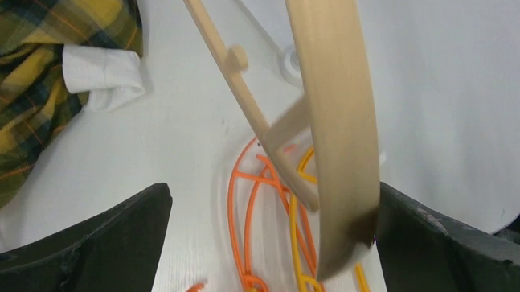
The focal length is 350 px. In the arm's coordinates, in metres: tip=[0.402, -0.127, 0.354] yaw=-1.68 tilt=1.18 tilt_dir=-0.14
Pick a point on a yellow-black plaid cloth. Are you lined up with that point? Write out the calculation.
Yellow-black plaid cloth: at (20, 2)
Where the gripper would land if lowered straight down: (252, 231)
Gap right in the image ≈ -0.271 m
Gap up in the image ≈ 0.246 m
Image right, in the arm's axes = (cos(yaw), sin(yaw)) = (cos(-1.68), sin(-1.68)) = (-0.109, -0.994)
Image up, in the arm's axes = (-sin(yaw), cos(yaw)) = (0.994, -0.109)
Move = gap right × image right + gap up × image up = -0.271 × (-0.109, -0.994) + 0.246 × (0.994, -0.109) = (0.274, 0.243) m
Goal = tip + move = (0.402, -0.127) + (0.274, 0.243) = (0.676, 0.116) m
Distance to move = √(0.274² + 0.243²) = 0.366 m
Lined up (within 0.02 m)? 0.366 ≥ 0.02, so no
